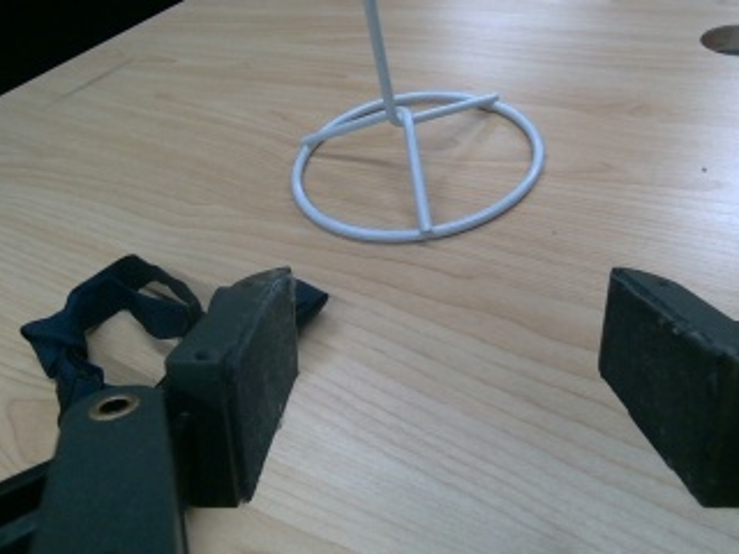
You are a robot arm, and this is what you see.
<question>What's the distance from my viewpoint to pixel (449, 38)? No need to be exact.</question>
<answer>38 centimeters</answer>
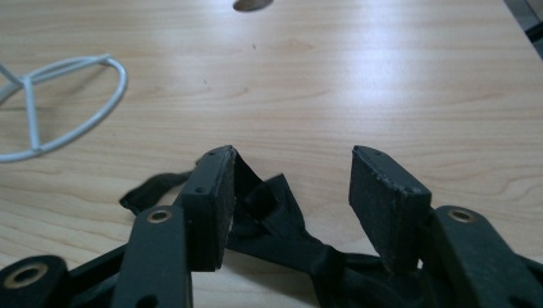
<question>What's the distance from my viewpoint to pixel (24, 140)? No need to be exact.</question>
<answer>23 centimeters</answer>
